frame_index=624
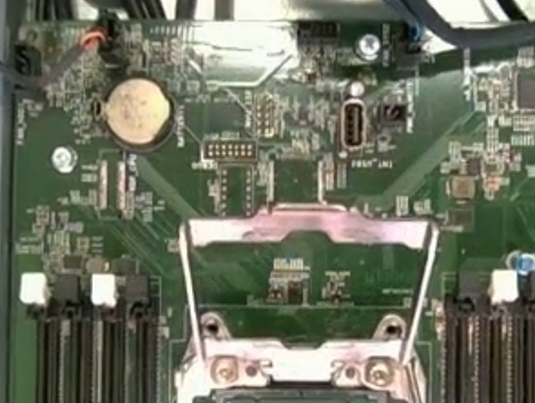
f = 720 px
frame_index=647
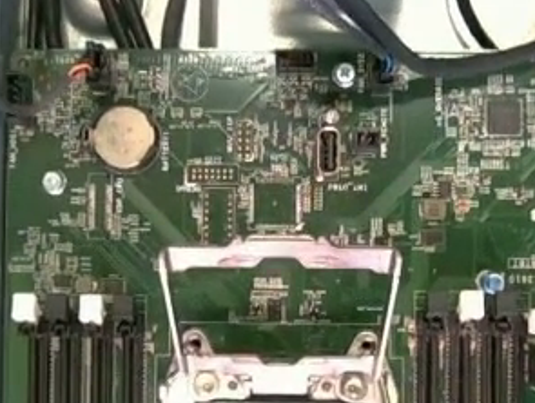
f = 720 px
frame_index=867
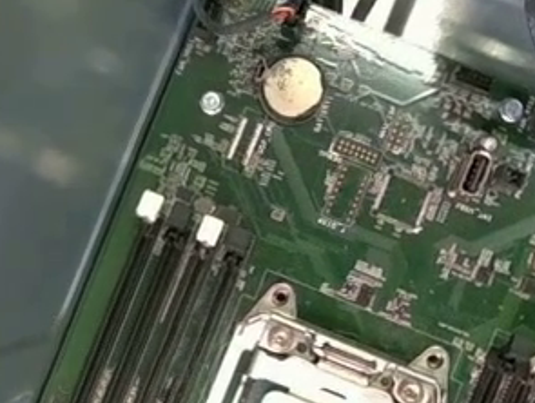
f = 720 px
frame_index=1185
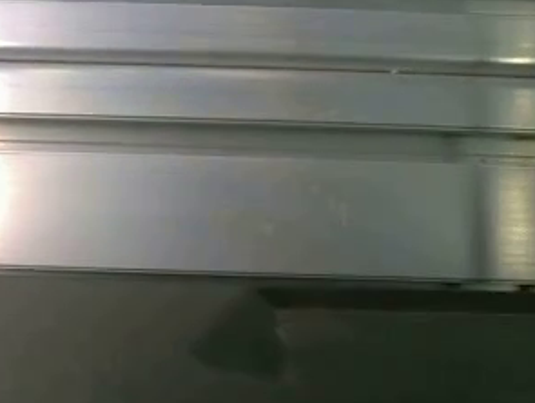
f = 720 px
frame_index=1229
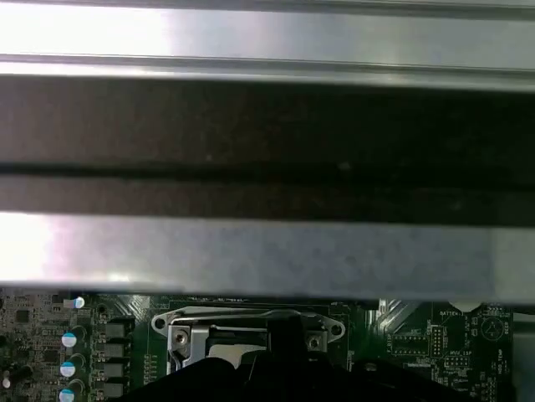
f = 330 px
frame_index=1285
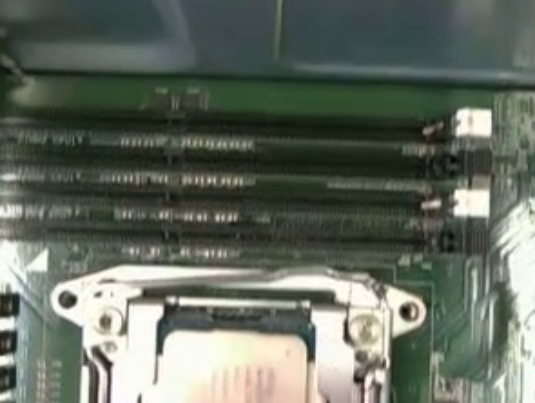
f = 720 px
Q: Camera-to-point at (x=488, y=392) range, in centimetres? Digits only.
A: 19.6
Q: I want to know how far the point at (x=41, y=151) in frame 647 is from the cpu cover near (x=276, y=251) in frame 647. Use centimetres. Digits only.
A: 8.4
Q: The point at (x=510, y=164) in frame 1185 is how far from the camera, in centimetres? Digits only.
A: 20.2
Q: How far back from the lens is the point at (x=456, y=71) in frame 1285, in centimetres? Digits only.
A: 19.6
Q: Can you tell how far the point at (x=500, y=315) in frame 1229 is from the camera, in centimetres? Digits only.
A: 17.8
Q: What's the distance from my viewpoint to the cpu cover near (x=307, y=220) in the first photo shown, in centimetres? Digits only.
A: 22.2
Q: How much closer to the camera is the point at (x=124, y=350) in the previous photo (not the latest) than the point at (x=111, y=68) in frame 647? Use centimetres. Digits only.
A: 6.8
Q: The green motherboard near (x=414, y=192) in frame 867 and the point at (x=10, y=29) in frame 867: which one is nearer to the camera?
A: point at (x=10, y=29) in frame 867
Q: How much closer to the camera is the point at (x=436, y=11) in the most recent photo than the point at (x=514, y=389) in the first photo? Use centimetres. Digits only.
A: 5.8
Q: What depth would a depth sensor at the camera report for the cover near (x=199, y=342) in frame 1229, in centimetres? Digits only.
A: 17.0
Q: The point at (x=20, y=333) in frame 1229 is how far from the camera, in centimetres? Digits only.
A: 17.6
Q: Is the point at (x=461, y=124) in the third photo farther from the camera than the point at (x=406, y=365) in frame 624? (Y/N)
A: Y.
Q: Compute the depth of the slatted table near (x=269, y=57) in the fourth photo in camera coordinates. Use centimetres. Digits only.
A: 19.8
